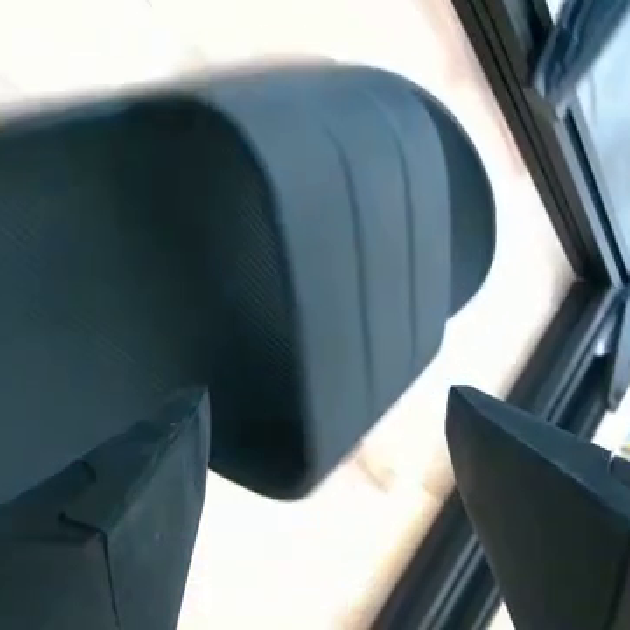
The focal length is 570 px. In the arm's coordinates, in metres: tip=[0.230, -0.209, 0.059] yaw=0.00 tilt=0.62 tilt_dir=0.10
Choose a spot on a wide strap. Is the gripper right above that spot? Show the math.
Wide strap: pixel (256, 263)
Where the gripper would land: (236, 347)
Error right in the image ~ 0.004 m
Error up in the image ~ 0.021 m
Image right, in the arm's axes = (cos(yaw), sin(yaw)) = (cos(0.00), sin(0.00)) = (1.000, 0.000)
Image up, in the arm's axes = (-sin(yaw), cos(yaw)) = (0.000, 1.000)
Move = error right * image right + error up * image up = 0.004 * (1.000, 0.000) + 0.021 * (0.000, 1.000) = (0.004, 0.021) m
Goal = tip + move = (0.230, -0.209) + (0.004, 0.021) = (0.234, -0.188) m
Length of the move = sqrt(0.004**2 + 0.021**2) = 0.021 m
Lined up (within 0.02 m)? 0.021 >= 0.02, so no
